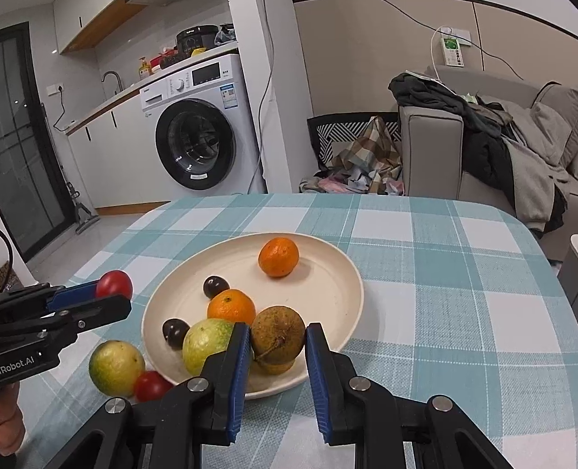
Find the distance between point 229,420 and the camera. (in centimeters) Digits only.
6.4
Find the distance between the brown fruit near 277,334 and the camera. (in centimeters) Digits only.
10.7
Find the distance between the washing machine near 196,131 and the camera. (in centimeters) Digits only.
145.2
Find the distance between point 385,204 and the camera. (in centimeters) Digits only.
39.2
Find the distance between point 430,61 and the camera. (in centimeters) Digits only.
113.0
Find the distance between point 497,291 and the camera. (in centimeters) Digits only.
21.2
